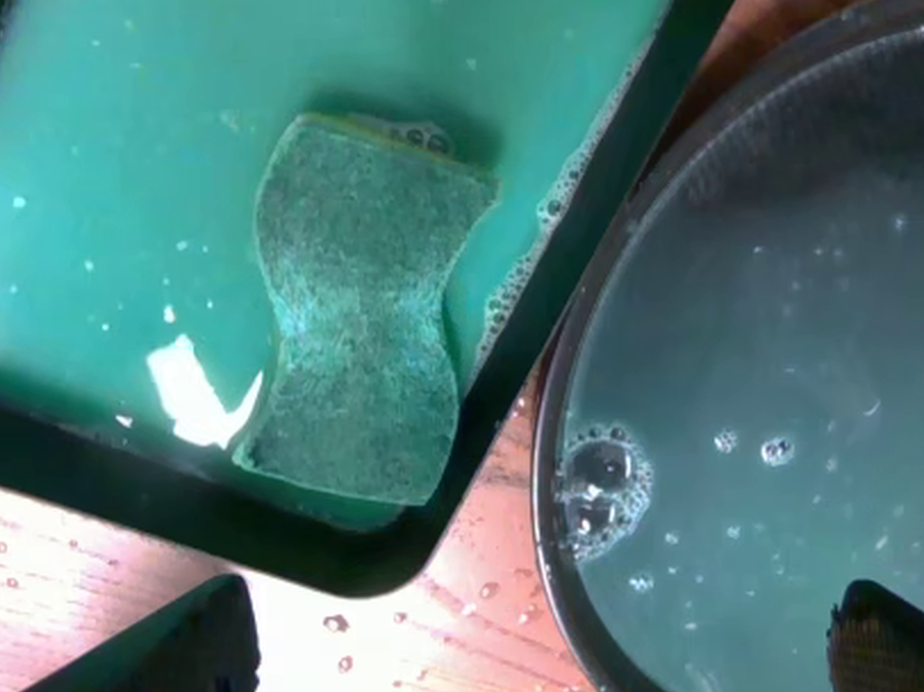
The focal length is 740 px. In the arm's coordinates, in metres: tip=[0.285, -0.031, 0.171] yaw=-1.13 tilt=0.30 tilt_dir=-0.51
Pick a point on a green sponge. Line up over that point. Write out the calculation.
Green sponge: at (353, 310)
Going straight down, the gripper lands at: (430, 331)
Error right in the image ≈ -0.024 m
Error up in the image ≈ 0.008 m
Image right, in the arm's axes = (cos(yaw), sin(yaw)) = (cos(-1.13), sin(-1.13)) = (0.427, -0.904)
Image up, in the arm's axes = (-sin(yaw), cos(yaw)) = (0.904, 0.427)
Move = error right × image right + error up × image up = -0.024 × (0.427, -0.904) + 0.008 × (0.904, 0.427) = (-0.003, 0.025) m
Target = tip + move = (0.285, -0.031) + (-0.003, 0.025) = (0.282, -0.006) m
Length of the move = √((-0.003)² + 0.025²) = 0.025 m
Lined up before the move (within 0.02 m)? 0.025 ≥ 0.02, so no
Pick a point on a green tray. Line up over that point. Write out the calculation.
Green tray: at (108, 465)
Going straight down, the gripper lands at: (430, 331)
Error right in the image ≈ -0.106 m
Error up in the image ≈ -0.045 m
Image right, in the arm's axes = (cos(yaw), sin(yaw)) = (cos(-1.13), sin(-1.13)) = (0.427, -0.904)
Image up, in the arm's axes = (-sin(yaw), cos(yaw)) = (0.904, 0.427)
Move = error right × image right + error up × image up = -0.106 × (0.427, -0.904) + (-0.045) × (0.904, 0.427) = (-0.086, 0.077) m
Target = tip + move = (0.285, -0.031) + (-0.086, 0.077) = (0.199, 0.046) m
Length of the move = √((-0.086)² + 0.077²) = 0.115 m
Lined up before the move (within 0.02 m)? 0.115 ≥ 0.02, so no
